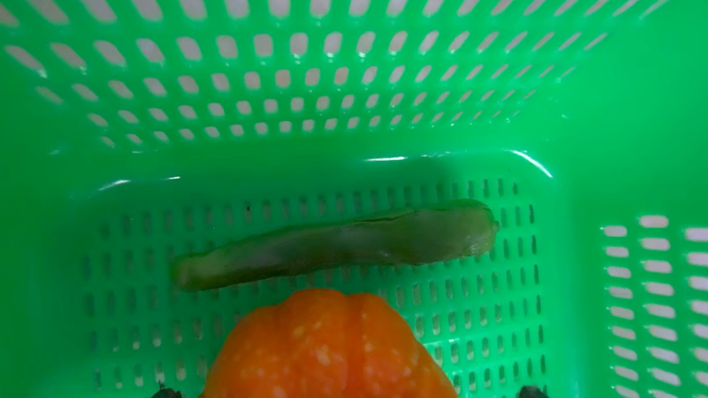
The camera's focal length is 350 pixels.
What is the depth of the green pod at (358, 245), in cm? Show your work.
Actual size ~ 10.2 cm
Endpoints: (171, 276), (497, 223)
Size in the image = sqrt((497 - 171)**2 + (276 - 223)**2) = 330 px
Distance from the camera = focal length * actual size / size in the image = 350 * 10.2 / 330 = 10.8 cm
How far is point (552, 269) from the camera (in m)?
0.144
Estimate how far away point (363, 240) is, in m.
0.116
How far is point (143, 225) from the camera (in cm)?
11.5
